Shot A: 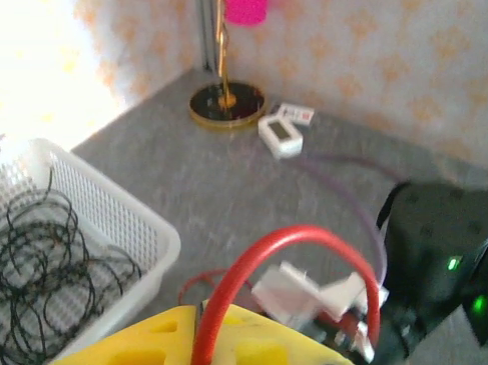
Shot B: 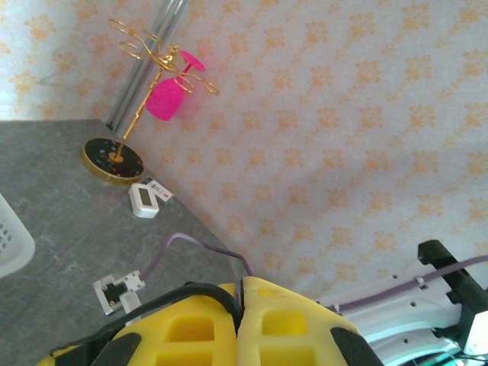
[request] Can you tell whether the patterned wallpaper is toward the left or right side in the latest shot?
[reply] left
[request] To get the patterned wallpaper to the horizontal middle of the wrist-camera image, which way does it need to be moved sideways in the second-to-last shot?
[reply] right
